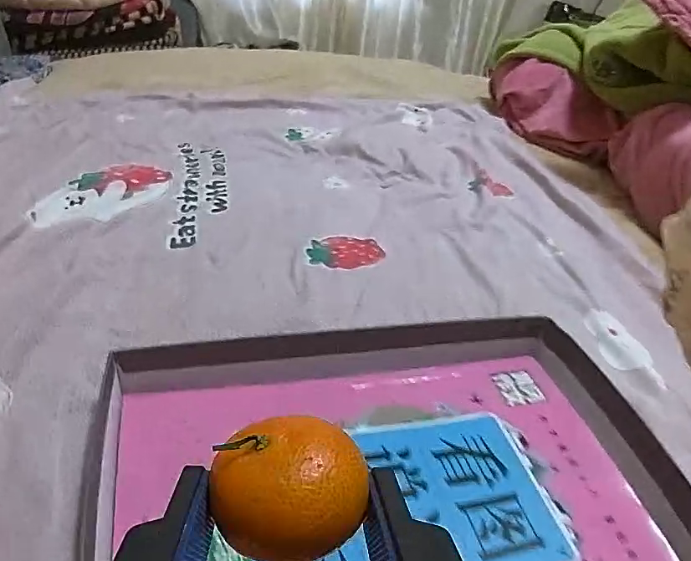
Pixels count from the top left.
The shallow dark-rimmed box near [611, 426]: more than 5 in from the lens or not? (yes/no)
yes
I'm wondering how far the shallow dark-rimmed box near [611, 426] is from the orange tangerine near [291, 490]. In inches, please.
Just about 10.7 in.
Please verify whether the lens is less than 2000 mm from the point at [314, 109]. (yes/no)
yes
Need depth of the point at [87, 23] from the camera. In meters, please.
Close to 1.472 m.
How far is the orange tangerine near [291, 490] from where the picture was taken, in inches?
Estimated at 3.9 in.
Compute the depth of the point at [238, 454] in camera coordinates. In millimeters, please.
About 108 mm.
